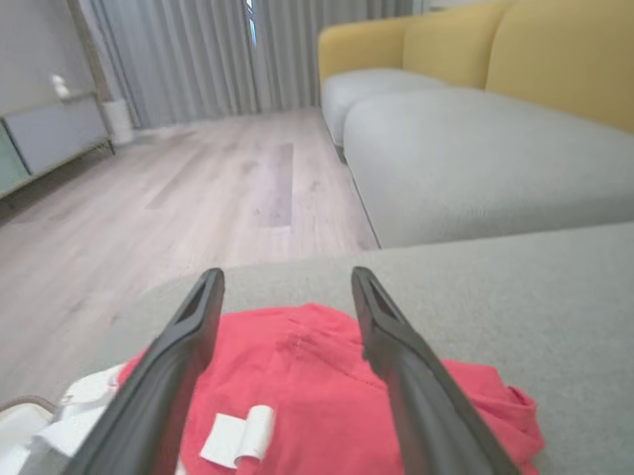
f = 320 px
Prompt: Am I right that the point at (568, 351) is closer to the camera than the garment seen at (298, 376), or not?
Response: no

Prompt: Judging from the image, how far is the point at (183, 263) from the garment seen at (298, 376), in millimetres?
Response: 988 millimetres

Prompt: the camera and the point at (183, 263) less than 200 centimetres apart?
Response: yes

